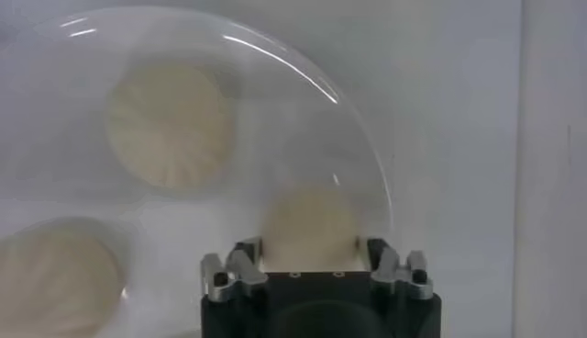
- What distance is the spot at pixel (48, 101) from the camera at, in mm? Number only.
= 184
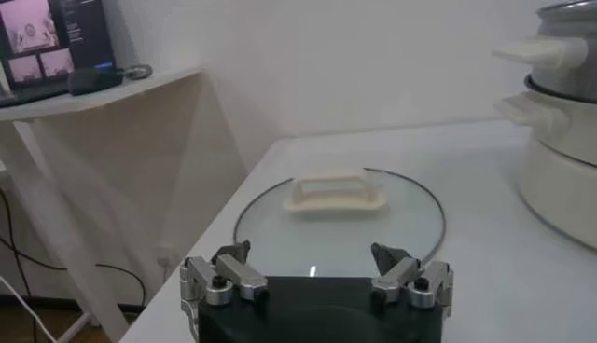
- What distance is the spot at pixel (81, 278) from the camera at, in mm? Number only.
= 918
